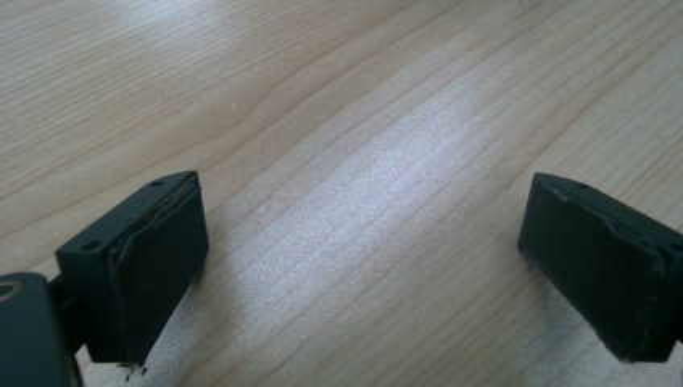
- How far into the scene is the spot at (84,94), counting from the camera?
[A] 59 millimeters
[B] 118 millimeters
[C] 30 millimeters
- [B] 118 millimeters
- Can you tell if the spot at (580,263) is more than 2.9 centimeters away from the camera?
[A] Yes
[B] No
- [A] Yes
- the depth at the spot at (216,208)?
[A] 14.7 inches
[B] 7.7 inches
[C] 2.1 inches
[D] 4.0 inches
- [D] 4.0 inches
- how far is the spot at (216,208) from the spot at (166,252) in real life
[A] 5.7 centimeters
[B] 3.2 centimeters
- [B] 3.2 centimeters
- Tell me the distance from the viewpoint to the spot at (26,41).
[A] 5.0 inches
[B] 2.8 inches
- [A] 5.0 inches
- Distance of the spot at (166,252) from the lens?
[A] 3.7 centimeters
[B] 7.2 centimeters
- [B] 7.2 centimeters
